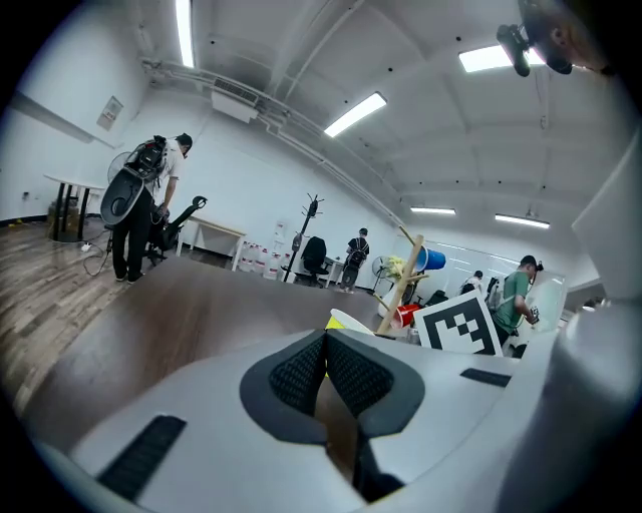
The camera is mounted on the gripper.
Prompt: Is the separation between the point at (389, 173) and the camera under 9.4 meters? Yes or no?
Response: yes

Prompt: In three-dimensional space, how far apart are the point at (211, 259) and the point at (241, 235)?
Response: roughly 1.02 meters

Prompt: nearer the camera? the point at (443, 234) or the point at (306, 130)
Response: the point at (306, 130)

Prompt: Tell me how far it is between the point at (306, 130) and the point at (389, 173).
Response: roughly 2.57 meters

